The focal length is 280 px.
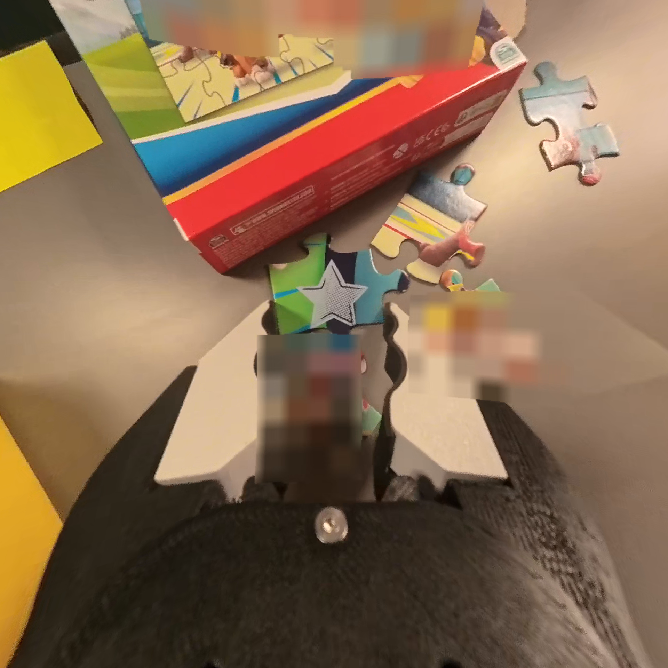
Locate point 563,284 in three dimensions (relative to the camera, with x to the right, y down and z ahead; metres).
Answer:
(0.130, -0.028, 0.158)

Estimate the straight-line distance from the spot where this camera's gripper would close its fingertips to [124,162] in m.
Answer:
0.149

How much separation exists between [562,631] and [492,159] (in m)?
0.206

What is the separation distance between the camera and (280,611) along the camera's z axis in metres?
0.041

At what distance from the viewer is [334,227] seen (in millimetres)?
161

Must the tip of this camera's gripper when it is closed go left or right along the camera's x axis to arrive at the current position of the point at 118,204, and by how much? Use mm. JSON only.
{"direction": "left", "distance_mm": 123}

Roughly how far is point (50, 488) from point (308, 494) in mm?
126

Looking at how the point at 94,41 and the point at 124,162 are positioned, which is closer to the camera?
the point at 94,41

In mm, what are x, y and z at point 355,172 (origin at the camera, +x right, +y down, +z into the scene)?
(11, -79, 138)

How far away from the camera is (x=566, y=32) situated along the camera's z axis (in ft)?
0.602

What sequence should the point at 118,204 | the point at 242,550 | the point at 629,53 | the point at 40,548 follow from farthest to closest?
the point at 629,53 > the point at 118,204 > the point at 40,548 > the point at 242,550

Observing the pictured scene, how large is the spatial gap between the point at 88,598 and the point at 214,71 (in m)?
0.182

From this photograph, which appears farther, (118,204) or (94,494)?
(118,204)

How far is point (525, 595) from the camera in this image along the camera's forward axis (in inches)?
1.67

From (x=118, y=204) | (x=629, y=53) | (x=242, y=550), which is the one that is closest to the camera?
(x=242, y=550)

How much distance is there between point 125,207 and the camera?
159mm

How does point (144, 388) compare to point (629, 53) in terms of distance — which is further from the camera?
point (629, 53)

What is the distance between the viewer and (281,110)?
0.412 feet

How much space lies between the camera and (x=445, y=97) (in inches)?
5.05

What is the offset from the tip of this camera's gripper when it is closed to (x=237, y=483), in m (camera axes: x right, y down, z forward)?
(-0.023, 0.049, -0.088)

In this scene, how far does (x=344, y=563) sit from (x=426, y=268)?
14.4 centimetres

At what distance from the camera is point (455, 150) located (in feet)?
0.556

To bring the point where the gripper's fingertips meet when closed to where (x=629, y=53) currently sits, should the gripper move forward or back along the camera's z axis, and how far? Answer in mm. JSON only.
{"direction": "forward", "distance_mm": 30}

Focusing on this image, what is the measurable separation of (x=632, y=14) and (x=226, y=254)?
1.015ft

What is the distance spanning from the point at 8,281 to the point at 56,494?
0.115 m

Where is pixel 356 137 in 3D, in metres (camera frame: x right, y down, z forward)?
(0.010, -0.087, 0.124)

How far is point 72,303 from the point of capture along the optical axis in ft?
0.494
